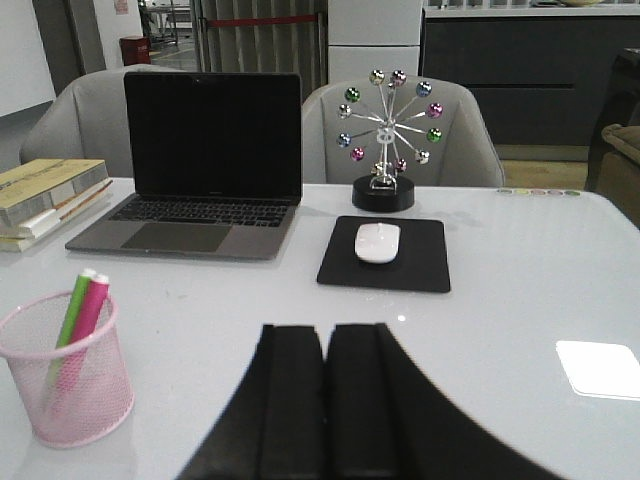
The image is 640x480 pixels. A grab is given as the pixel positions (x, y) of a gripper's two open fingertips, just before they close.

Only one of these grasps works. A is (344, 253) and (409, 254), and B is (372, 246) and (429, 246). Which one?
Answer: A

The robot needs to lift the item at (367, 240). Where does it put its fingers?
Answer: [[348, 247], [405, 251]]

